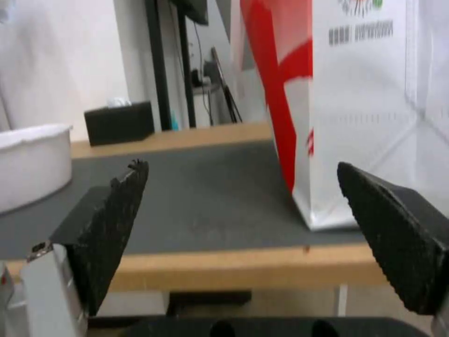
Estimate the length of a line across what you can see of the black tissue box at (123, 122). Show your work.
Actual size ≈ 22.9 cm
Edges: (87, 128), (152, 119)
Size in the image = √((152 − 87)² + (128 − 119)²) = 66 px
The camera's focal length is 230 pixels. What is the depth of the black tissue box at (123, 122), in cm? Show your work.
Depth = focal length × actual size ÷ size in the image = 230 × 22.9 ÷ 66 = 79.8 cm
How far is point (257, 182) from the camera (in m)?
0.41
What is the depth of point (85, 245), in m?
0.07
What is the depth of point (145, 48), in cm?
107.8
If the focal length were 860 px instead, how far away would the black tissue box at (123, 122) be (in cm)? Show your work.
Depth = focal length × actual size ÷ size in the image = 860 × 22.9 ÷ 66 = 298.4 cm
